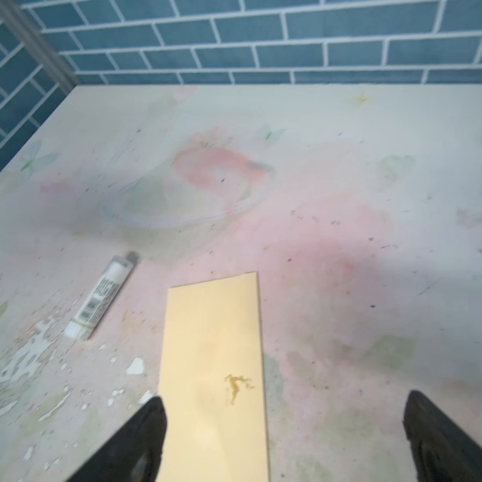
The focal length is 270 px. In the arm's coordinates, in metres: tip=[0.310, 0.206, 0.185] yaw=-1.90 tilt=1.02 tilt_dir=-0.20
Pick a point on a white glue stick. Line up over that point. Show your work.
White glue stick: pixel (80, 327)
Spot straight below the gripper: (320, 418)
Gap right in the image ≈ -0.271 m
Gap up in the image ≈ 0.089 m
Image right, in the arm's axes = (cos(yaw), sin(yaw)) = (cos(-1.90), sin(-1.90)) = (-0.323, -0.946)
Image up, in the arm's axes = (-sin(yaw), cos(yaw)) = (0.946, -0.323)
Move = gap right · image right + gap up · image up = -0.271 · (-0.323, -0.946) + 0.089 · (0.946, -0.323) = (0.172, 0.228) m
Target = tip + move = (0.310, 0.206) + (0.172, 0.228) = (0.482, 0.434) m
Distance to move = √(0.172² + 0.228²) = 0.286 m
Already lined up (within 0.02 m)? 0.286 ≥ 0.02, so no
